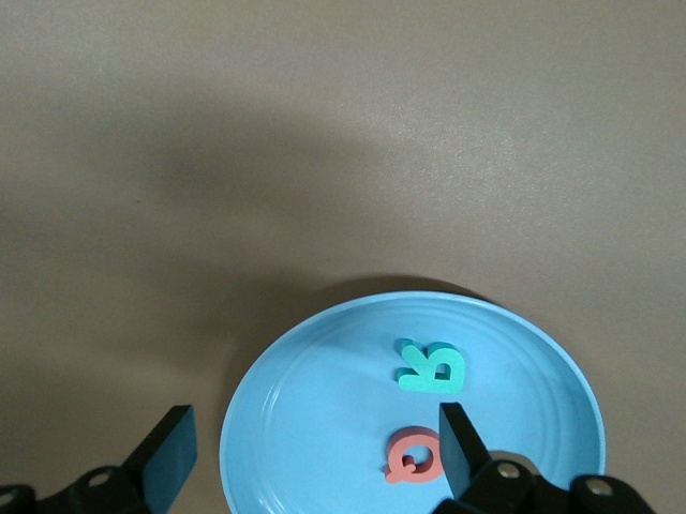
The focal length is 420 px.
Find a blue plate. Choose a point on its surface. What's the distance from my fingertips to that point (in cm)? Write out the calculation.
Where the fingertips would meet: pixel (318, 409), depth ≈ 16.4 cm
Blue plate: pixel (317, 407), depth ≈ 22.5 cm
Forward = object depth - fingertip depth = 22.5 - 16.4 = 6.1 cm
Right of the fingertips ≈ -0.4 cm
Down from the fingertips ≈ 2.1 cm
Straight-line distance = √(forward² + right² + down²) = √(6.1² + (-0.4)² + 2.1²) = 6.5 cm
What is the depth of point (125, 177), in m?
0.203
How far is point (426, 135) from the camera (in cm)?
19.5
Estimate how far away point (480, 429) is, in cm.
22.7
